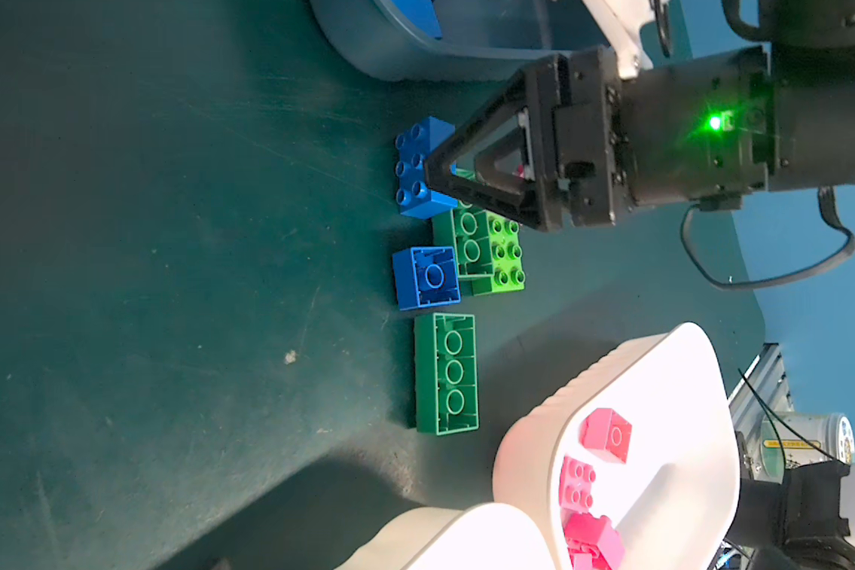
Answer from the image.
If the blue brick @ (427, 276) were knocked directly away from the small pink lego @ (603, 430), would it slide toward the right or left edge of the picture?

left

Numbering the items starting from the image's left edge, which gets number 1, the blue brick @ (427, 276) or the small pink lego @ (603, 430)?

the blue brick

